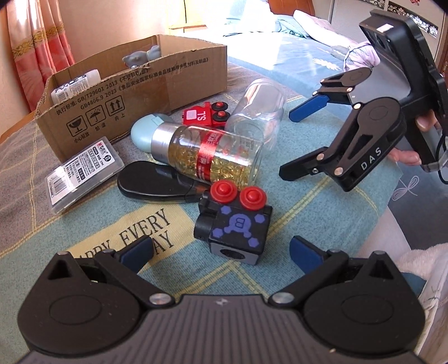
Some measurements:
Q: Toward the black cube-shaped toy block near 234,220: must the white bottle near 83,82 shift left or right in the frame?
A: right
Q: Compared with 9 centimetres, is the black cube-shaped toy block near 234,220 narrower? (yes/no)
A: yes
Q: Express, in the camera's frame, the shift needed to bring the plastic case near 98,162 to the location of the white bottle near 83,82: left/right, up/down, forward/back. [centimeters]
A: 8.7 centimetres left, then 13.2 centimetres up, then 5.5 centimetres forward
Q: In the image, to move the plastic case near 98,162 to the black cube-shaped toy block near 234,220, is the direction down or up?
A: down
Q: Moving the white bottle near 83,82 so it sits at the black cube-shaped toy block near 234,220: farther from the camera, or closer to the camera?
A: closer
